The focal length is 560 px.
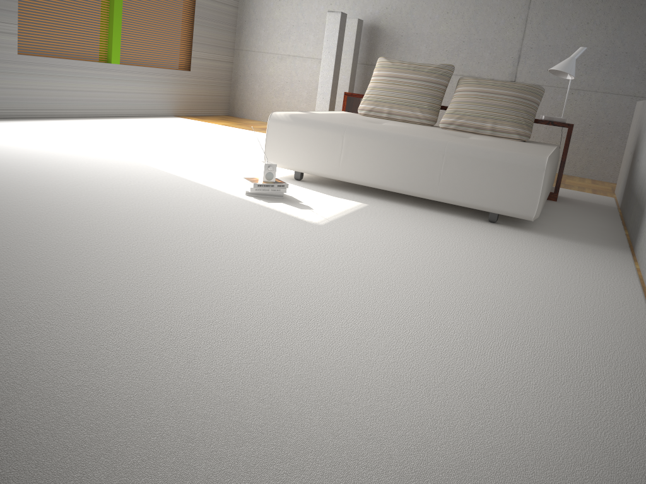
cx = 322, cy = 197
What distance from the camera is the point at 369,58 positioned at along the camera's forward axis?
26.8ft

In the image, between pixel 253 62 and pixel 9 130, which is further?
pixel 253 62

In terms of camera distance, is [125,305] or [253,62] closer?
[125,305]

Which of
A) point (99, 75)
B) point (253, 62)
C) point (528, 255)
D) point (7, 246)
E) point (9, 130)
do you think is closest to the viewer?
point (7, 246)

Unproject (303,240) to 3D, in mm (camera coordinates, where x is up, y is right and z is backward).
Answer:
(-226, -105, -2934)

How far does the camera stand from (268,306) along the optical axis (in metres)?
2.06

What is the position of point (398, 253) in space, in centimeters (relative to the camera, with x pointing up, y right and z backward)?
(-29, 40, -293)

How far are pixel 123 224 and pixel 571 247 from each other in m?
2.68

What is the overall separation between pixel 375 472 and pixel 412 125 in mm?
4099

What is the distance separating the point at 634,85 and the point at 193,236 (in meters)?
6.20

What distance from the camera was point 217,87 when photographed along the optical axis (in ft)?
29.3

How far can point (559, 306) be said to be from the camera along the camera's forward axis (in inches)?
96.7

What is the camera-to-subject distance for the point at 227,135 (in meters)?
6.80

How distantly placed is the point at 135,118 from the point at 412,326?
20.1ft

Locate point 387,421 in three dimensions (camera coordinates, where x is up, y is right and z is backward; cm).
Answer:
(-59, 17, -146)

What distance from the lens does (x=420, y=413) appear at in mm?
1512

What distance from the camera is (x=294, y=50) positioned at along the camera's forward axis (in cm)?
867

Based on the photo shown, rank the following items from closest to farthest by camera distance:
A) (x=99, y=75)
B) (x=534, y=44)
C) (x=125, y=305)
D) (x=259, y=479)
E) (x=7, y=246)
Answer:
(x=259, y=479) → (x=125, y=305) → (x=7, y=246) → (x=99, y=75) → (x=534, y=44)

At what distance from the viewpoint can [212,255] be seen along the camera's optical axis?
2530mm

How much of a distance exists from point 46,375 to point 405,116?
4277 millimetres

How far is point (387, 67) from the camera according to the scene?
5.53m

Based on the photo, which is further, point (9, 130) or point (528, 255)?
point (9, 130)

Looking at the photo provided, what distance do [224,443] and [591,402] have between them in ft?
3.65
